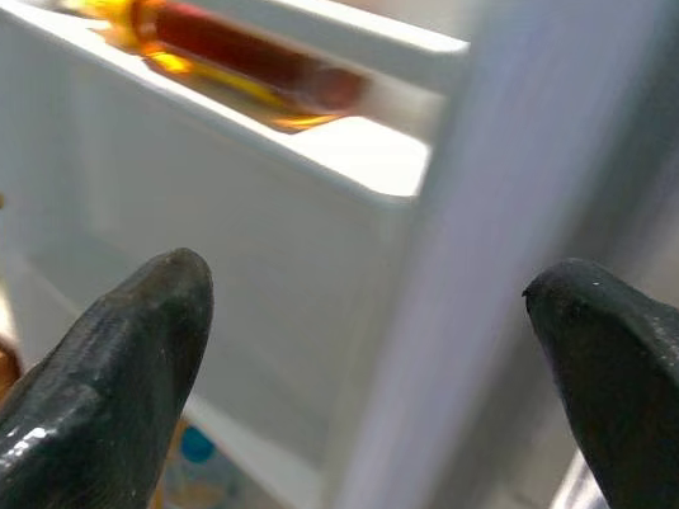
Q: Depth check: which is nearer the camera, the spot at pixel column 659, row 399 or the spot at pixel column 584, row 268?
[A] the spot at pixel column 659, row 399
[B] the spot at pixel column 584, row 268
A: [A]
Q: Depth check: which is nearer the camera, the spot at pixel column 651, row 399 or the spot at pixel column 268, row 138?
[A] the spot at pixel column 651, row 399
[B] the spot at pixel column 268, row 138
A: [A]
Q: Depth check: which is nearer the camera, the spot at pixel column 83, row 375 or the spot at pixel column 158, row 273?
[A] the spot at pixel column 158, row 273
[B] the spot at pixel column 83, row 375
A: [B]
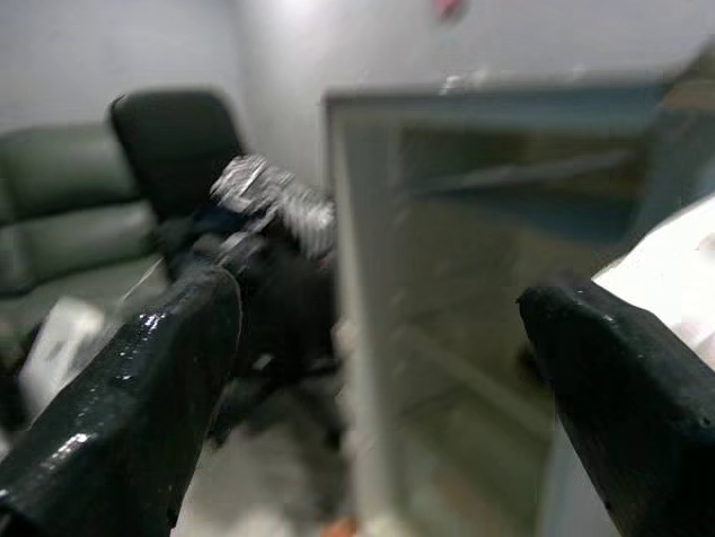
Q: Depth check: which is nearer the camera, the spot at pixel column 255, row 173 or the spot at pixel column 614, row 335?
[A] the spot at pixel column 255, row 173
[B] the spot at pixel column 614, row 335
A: [B]
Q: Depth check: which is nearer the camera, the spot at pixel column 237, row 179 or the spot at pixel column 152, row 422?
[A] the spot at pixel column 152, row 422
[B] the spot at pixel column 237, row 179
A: [A]
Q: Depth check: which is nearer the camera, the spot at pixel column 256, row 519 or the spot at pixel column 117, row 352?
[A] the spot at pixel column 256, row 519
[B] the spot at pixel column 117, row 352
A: [B]
